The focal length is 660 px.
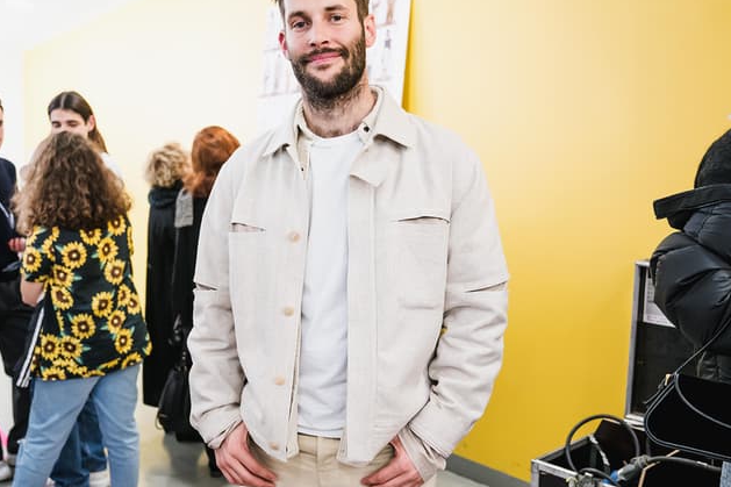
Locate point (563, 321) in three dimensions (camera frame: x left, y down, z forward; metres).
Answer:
(-0.80, 0.32, 2.73)

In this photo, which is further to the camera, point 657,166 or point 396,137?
point 657,166

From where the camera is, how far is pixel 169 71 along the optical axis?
508cm

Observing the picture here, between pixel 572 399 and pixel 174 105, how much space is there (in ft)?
12.2

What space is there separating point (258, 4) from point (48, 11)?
3163 millimetres

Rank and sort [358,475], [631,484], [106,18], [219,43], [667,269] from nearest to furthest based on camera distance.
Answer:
[667,269], [358,475], [631,484], [219,43], [106,18]

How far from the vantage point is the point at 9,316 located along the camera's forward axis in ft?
9.33

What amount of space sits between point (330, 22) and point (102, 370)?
1.53 m

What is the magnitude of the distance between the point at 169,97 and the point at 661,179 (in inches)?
153

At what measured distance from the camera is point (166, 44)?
5.07 meters

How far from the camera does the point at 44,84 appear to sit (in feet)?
24.5

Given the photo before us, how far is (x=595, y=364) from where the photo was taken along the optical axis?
8.65 ft

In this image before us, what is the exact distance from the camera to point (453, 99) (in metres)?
3.05

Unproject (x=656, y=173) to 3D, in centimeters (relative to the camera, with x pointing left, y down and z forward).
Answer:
(-105, -25, 243)

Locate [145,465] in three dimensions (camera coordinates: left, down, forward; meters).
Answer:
(1.05, 1.06, 3.11)

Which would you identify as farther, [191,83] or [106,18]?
[106,18]

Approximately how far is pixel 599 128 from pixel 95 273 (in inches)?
75.8

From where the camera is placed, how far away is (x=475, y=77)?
9.67 feet

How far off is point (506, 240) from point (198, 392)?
1.88 m

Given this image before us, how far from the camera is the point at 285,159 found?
1289mm

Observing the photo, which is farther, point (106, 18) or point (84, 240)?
point (106, 18)

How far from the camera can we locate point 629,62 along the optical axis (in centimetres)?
247

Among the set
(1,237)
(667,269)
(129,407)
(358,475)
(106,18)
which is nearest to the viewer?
(667,269)
